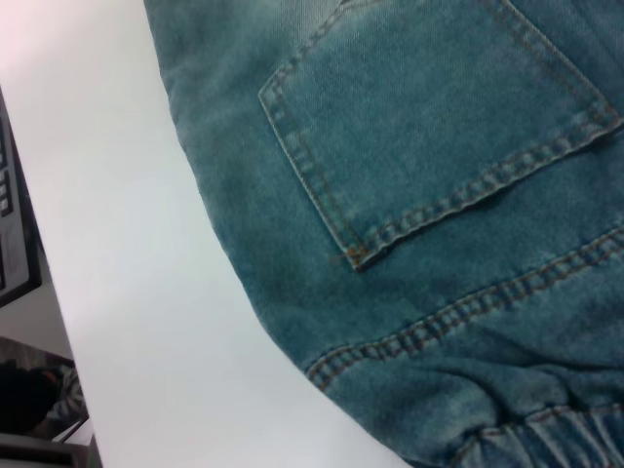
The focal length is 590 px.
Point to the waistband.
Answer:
(526, 429)

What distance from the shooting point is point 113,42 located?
14.52 inches

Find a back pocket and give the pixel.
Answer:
[429, 127]

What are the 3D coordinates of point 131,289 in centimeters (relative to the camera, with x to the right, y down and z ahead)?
(-8.9, 2.6, 28.2)

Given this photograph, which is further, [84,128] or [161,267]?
[84,128]

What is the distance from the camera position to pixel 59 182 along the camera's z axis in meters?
0.332

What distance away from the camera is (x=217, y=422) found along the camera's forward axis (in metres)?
0.241

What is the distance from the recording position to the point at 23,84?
0.384 m

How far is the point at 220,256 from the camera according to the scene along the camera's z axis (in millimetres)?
272

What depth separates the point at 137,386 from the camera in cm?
26.1

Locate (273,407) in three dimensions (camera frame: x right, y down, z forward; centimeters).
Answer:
(-1.8, 6.9, 23.6)

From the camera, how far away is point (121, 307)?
28.0cm

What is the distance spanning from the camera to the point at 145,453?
24.7cm

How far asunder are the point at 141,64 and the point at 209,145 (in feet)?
0.305

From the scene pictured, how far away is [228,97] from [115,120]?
7.7cm

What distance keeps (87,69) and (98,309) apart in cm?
16.5

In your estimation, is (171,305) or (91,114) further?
(91,114)

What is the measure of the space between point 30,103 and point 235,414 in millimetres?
251
